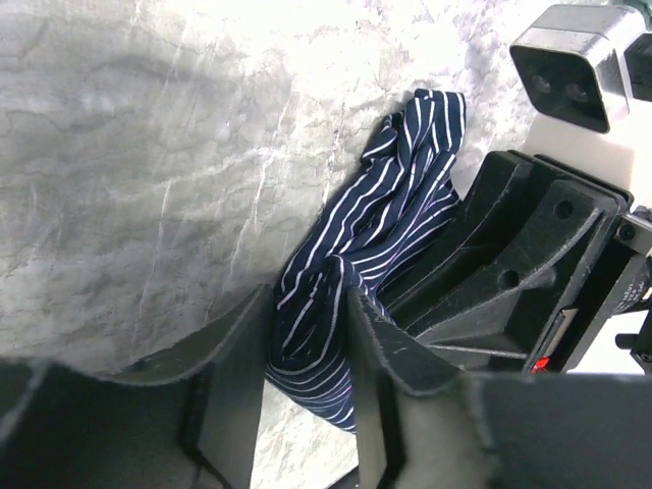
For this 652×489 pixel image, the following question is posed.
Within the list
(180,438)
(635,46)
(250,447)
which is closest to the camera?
(180,438)

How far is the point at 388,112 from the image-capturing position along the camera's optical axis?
0.570ft

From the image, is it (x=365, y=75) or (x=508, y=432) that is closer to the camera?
(x=508, y=432)

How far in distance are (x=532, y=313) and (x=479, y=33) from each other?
0.476 ft

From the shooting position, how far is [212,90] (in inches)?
4.49

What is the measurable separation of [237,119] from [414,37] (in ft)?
0.313

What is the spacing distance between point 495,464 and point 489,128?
0.255 m

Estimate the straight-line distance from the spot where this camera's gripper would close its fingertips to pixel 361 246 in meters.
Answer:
0.034

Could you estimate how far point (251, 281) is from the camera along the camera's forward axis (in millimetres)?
148

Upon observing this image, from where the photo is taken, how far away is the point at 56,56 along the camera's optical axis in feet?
0.284

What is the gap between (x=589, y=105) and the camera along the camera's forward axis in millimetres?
154

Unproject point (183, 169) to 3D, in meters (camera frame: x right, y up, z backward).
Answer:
(-0.041, 0.023, -0.116)

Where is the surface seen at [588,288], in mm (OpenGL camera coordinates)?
(111, -18, -166)

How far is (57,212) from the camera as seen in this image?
0.096 m

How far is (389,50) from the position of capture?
162mm

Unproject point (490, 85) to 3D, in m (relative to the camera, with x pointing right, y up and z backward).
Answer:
(0.098, 0.095, -0.233)

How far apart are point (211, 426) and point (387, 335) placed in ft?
0.145

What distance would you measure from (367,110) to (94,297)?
120mm

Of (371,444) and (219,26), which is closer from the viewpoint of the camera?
(371,444)

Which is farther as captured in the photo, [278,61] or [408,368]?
[278,61]

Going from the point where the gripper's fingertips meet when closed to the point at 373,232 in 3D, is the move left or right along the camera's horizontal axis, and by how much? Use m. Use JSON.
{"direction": "right", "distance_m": 0.026}

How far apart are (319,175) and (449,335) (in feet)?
0.293

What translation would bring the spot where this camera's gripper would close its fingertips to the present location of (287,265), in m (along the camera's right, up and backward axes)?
(-0.009, 0.010, -0.010)

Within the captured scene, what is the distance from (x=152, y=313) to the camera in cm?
12.3

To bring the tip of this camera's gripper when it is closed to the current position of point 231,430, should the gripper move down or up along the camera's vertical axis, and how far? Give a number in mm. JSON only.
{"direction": "down", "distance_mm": 23}

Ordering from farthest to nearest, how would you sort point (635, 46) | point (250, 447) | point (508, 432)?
point (635, 46) → point (250, 447) → point (508, 432)

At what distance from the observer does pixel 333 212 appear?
16.1 centimetres
